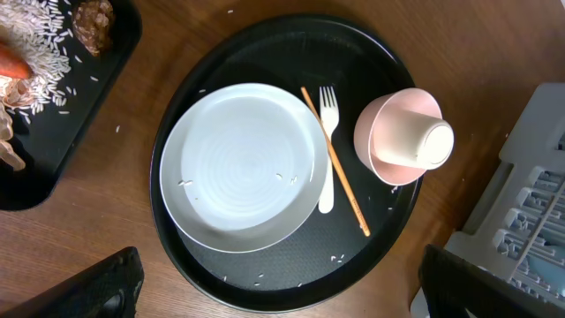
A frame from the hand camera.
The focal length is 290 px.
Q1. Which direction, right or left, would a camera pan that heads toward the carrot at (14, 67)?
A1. left

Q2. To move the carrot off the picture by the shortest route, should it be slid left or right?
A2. left

